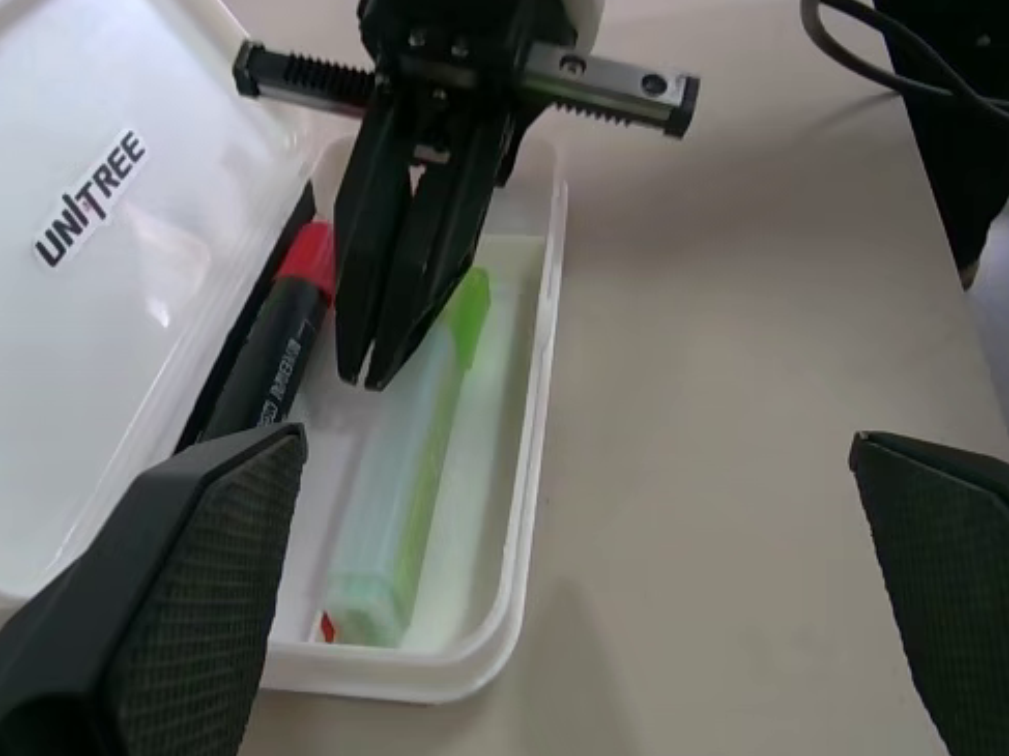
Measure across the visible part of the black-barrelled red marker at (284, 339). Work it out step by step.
Actual size: about 1.8 cm
Endpoints: (253, 325), (310, 351)
Apparent size = sqrt((310 - 253)^2 + (351 - 325)^2) = 63 px
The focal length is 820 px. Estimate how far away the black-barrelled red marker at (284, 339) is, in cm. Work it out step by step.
Distance from the camera = focal length * actual size / apparent size = 820 * 1.8 / 63 = 23.4 cm
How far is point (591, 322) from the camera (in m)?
0.245
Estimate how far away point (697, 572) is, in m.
0.190
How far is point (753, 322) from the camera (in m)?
0.244
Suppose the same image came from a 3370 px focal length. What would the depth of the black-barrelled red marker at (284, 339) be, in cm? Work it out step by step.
Distance from the camera = focal length * actual size / apparent size = 3370 * 1.8 / 63 = 96.3 cm
